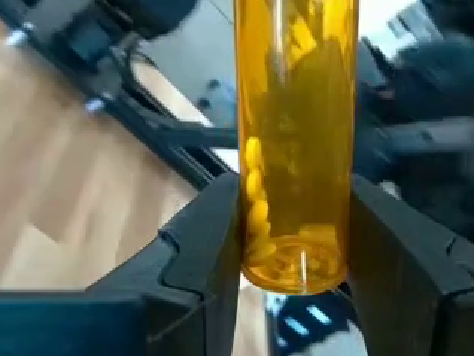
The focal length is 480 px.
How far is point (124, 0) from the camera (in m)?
0.506
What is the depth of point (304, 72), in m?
0.088
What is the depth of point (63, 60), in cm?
52.6
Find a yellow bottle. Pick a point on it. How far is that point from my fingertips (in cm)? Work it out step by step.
Where the fingertips would meet: pixel (299, 198), depth ≈ 11.0 cm
Yellow bottle: pixel (297, 110), depth ≈ 8.9 cm
Forward = object depth − fingertip depth = 8.9 − 11.0 = -2.1 cm
Right of the fingertips ≈ -0.2 cm
Down from the fingertips ≈ -2.0 cm
Straight-line distance = √(forward² + right² + down²) = √((-2.1)² + (-0.2)² + (-2.0)²) = 2.9 cm
